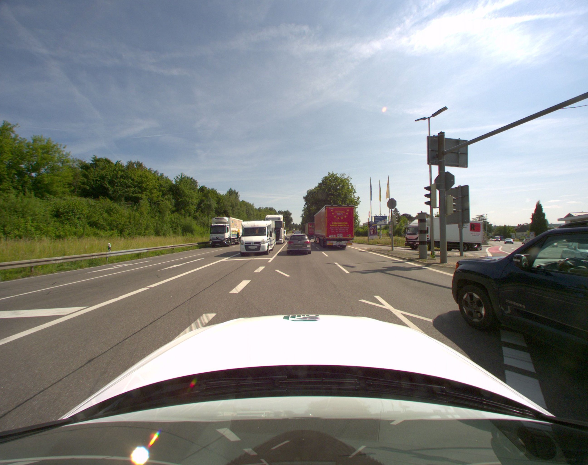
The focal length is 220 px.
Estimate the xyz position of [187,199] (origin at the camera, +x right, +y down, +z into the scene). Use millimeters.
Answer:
(-24543, -6835, 48793)

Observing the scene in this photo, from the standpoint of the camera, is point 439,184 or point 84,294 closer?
point 84,294

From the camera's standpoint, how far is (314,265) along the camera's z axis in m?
10.4

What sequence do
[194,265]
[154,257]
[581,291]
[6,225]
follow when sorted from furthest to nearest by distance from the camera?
[6,225]
[154,257]
[194,265]
[581,291]

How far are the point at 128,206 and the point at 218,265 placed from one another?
4006cm

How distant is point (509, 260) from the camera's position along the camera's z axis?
11.2ft

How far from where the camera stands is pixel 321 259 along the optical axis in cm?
1283

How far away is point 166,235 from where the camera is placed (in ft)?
131

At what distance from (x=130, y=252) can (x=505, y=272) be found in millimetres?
20665

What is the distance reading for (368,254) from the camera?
15839 millimetres

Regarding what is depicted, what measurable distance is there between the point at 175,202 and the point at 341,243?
44.4m

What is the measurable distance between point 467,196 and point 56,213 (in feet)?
142

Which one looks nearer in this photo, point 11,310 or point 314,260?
point 11,310

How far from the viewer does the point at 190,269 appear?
1044 centimetres

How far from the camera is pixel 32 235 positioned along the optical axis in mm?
23130

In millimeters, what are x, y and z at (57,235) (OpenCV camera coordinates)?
(-27058, 512, 24781)

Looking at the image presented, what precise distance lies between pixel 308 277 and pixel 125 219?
39.7m

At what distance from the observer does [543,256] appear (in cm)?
255

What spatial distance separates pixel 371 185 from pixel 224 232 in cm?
2768

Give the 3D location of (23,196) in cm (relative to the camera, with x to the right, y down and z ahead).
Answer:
(-2963, -372, 2369)

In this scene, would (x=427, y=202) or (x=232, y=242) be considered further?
(x=232, y=242)

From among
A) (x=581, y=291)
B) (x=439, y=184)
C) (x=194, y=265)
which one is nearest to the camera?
(x=581, y=291)

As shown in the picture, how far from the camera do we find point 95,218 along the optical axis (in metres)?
29.7
